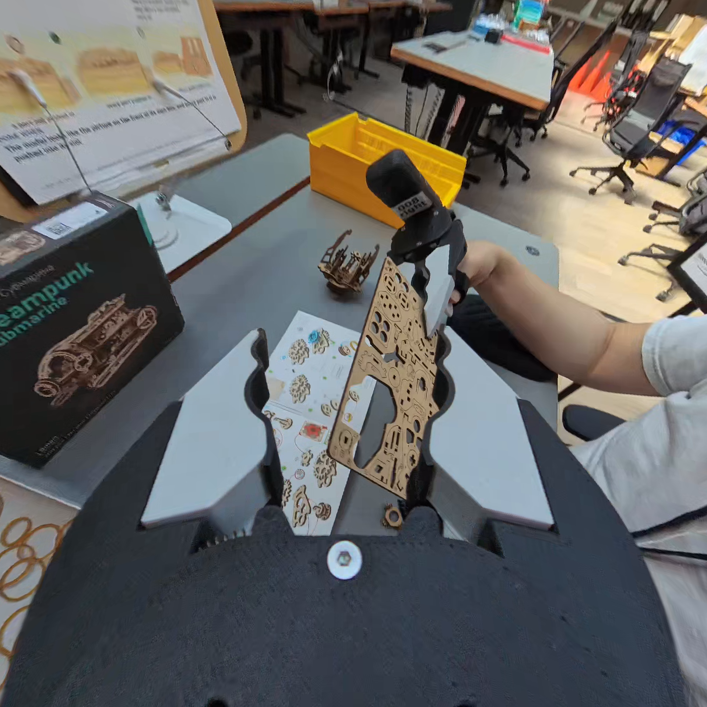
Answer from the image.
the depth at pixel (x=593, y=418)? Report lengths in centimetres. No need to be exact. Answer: Around 59 cm
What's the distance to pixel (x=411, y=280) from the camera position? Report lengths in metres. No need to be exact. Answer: Around 0.31 m
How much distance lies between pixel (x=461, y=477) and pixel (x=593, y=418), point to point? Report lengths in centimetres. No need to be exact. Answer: Around 70 cm
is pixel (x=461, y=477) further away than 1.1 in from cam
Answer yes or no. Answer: Yes
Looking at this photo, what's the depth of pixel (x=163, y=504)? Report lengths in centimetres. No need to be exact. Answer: Around 6 cm
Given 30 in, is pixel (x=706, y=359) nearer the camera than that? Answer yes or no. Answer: Yes
